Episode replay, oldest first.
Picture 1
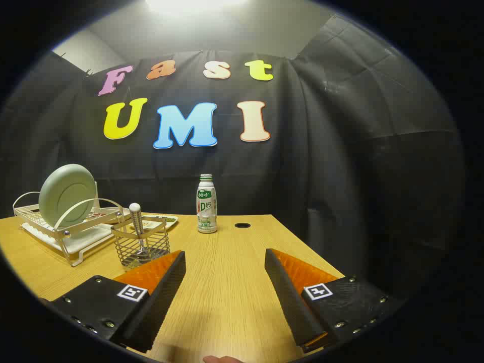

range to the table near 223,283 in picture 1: 0.208 meters
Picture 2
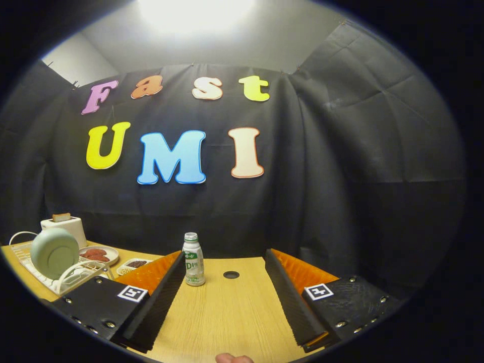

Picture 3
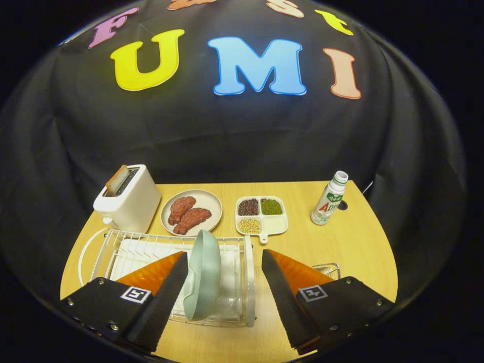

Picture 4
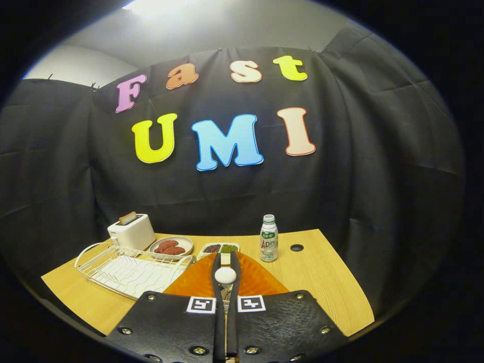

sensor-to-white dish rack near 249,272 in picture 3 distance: 0.235 meters
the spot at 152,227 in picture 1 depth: 0.439 meters
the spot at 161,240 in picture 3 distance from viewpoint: 0.394 meters
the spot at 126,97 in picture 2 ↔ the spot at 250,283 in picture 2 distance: 1.232 meters
